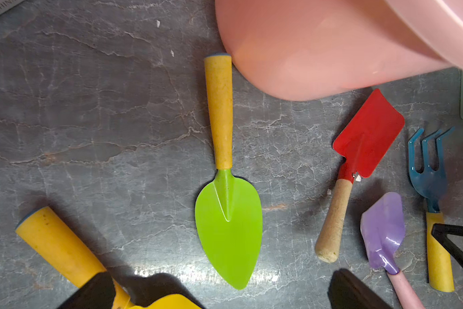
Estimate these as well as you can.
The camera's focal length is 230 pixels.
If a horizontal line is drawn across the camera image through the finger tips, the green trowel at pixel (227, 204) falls above it.
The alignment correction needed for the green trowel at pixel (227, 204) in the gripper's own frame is 0.2in to the right and 2.5in down.
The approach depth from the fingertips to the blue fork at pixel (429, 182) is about 8.2in.
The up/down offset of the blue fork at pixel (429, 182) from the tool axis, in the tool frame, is 3.6in down.
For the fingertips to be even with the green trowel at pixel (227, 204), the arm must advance 5.0in.
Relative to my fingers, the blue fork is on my right.
